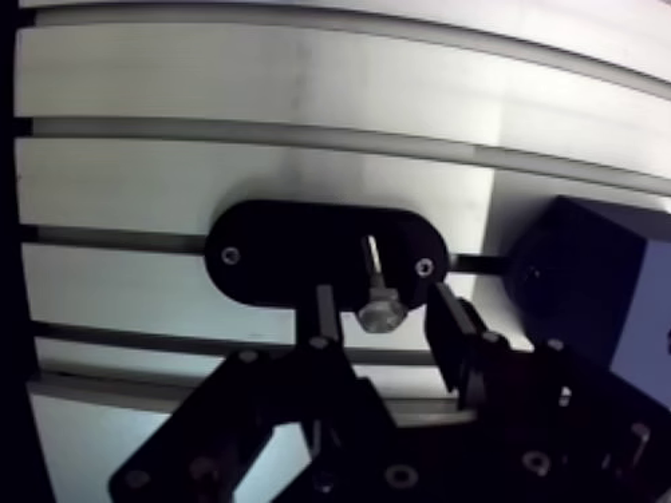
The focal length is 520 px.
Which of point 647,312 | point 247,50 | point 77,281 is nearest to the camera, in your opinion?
point 647,312

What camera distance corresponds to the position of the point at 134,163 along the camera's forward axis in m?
0.20

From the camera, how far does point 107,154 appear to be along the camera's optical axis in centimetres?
20.0

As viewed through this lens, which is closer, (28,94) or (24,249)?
(28,94)

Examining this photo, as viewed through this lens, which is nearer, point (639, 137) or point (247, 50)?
point (247, 50)

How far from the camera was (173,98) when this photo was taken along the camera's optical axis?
196 millimetres

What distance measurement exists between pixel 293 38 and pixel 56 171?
11.7 centimetres

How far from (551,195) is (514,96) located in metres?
0.05

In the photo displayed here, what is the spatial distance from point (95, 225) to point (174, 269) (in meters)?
0.04

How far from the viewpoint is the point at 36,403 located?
0.717 feet

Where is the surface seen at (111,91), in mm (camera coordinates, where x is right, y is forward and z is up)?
(-92, 192, 67)

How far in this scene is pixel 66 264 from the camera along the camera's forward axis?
0.21 m

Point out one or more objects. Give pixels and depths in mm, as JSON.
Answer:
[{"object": "dark blue block", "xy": [619, 288], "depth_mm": 174}, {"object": "black oval holder", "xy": [276, 254], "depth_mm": 208}, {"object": "metal table", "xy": [263, 82], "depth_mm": 198}, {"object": "silver bolt", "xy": [378, 288], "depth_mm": 183}]

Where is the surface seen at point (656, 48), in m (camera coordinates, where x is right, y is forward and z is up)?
(0.163, 0.206, 0.101)

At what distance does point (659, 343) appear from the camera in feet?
0.57

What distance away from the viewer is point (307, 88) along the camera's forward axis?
0.658 ft

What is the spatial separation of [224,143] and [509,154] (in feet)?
0.41

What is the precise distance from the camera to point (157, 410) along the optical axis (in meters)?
0.23
